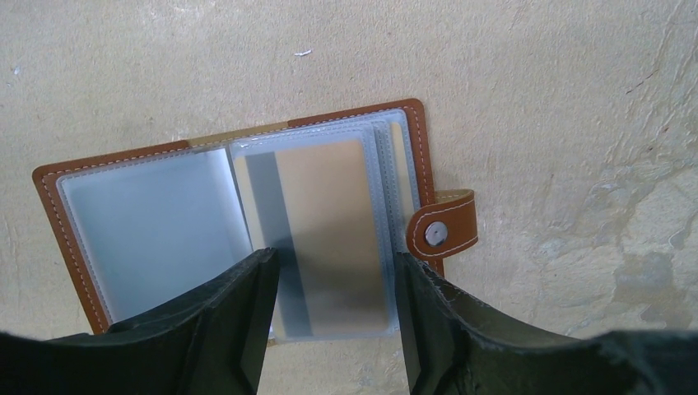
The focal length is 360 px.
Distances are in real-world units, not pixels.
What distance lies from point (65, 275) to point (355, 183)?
161 millimetres

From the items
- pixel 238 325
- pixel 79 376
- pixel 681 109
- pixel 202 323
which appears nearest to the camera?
pixel 79 376

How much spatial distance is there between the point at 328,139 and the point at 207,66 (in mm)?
62

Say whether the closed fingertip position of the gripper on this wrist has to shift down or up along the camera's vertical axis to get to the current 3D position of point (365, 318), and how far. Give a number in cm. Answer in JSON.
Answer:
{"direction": "down", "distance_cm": 3.4}

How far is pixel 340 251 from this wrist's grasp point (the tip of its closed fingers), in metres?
0.02

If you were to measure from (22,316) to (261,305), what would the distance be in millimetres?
168

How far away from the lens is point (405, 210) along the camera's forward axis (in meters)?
0.16

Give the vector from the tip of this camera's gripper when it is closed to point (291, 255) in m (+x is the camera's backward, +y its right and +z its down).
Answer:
(-0.014, -0.021, 0.001)

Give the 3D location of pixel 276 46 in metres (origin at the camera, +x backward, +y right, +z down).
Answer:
(-0.150, -0.033, -0.064)

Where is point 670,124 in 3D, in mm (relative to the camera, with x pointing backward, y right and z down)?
(-145, 131, -31)

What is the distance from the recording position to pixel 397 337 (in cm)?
17.8

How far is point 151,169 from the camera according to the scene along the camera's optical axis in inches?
6.35

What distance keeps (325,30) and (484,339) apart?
132 mm

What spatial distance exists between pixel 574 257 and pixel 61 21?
0.25m

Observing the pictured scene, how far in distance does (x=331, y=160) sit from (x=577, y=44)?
0.11 metres

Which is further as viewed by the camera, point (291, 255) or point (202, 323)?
point (291, 255)

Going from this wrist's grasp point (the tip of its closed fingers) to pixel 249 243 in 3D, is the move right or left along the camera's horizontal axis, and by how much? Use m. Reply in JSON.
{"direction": "left", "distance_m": 0.041}

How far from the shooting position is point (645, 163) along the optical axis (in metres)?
0.15

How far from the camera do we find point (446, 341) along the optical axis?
7.1cm

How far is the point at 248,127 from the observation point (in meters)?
0.16

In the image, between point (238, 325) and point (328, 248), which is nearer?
point (238, 325)

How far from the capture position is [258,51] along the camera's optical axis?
0.494ft

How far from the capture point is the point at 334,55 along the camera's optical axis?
0.488ft

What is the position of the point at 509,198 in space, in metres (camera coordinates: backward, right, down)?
(-0.157, 0.069, 0.000)

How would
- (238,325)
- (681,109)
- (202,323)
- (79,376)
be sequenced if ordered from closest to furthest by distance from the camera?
(79,376) < (202,323) < (238,325) < (681,109)

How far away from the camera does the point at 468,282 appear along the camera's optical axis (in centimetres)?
16.8

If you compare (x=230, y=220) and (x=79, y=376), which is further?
(x=230, y=220)
